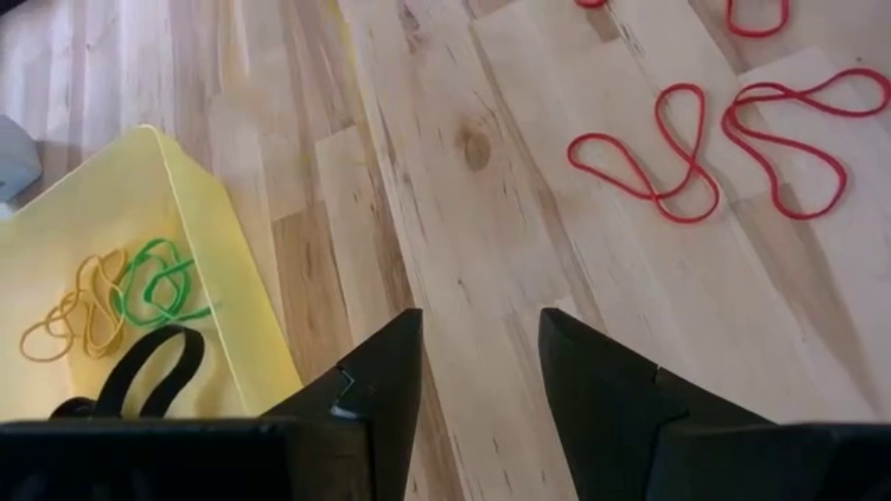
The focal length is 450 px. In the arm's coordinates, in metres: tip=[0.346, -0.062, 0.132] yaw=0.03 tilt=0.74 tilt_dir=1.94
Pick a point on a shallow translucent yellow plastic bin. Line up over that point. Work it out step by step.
Shallow translucent yellow plastic bin: pixel (141, 195)
Spot straight below the gripper: (548, 377)
Offset right in the image ≈ -0.280 m
Offset up in the image ≈ 0.131 m
Image right, in the arm's axes = (cos(yaw), sin(yaw)) = (cos(0.03), sin(0.03)) = (1.000, 0.030)
Image up, in the arm's axes = (-sin(yaw), cos(yaw)) = (-0.030, 1.000)
Move = offset right × image right + offset up × image up = -0.280 × (1.000, 0.030) + 0.131 × (-0.030, 1.000) = (-0.284, 0.123) m
Goal = tip + move = (0.346, -0.062) + (-0.284, 0.123) = (0.062, 0.061) m
Length of the move = √((-0.284)² + 0.123²) = 0.309 m
Lined up before moving (within 0.02 m)? 0.309 ≥ 0.02, so no
